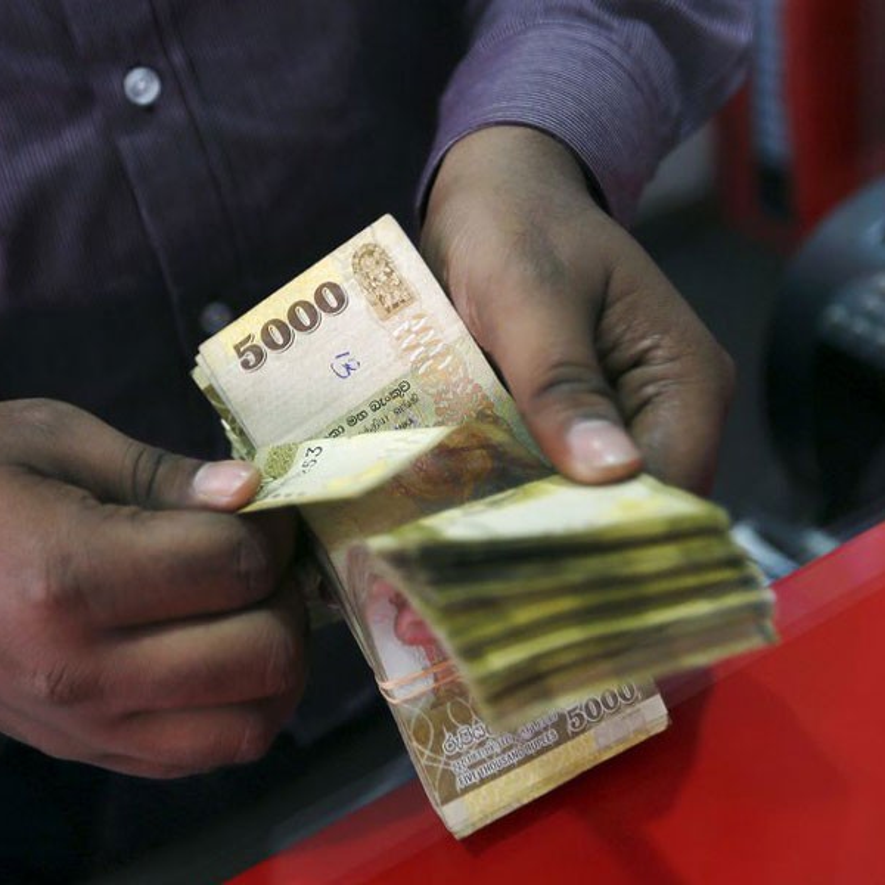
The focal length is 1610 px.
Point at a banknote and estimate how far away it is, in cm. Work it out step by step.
Position in the image: (401, 385)
Edge pixels: (309, 270), (525, 801)
Span in the image = √((525 − 309)² + (801 − 270)²) = 573 px
True span ≈ 15.1 cm
Depth = focal length × true span ÷ span in the image = 1610 × 15.1 ÷ 573 = 42.4 cm
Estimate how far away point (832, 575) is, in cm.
44.1
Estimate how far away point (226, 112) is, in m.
0.491
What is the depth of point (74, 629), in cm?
37.9
